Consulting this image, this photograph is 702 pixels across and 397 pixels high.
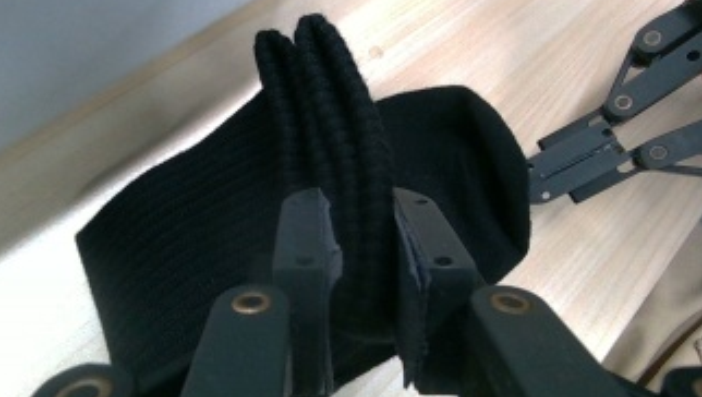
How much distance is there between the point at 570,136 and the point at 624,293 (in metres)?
0.08

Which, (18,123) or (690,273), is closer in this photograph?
(18,123)

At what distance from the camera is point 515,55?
21.9 cm

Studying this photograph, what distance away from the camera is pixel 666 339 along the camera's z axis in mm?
270

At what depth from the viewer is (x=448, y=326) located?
0.08 metres

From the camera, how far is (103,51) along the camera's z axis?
4.95 inches

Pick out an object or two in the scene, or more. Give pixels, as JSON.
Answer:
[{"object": "ribbed cuff", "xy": [328, 90]}]

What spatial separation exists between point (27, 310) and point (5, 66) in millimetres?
71

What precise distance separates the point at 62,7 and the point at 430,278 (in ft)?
0.31

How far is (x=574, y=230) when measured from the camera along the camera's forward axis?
206 millimetres

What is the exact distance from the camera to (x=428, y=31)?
205mm

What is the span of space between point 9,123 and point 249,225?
3.00 inches

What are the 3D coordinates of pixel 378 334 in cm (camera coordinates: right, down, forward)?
(0.5, 2.7, 9.3)

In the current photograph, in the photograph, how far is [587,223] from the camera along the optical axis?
21.0cm

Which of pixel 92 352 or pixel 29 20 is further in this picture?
pixel 92 352

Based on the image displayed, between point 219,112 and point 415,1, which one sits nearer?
point 219,112

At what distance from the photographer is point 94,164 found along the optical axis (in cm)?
14.5

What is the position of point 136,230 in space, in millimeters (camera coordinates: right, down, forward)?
(-53, 8, 112)
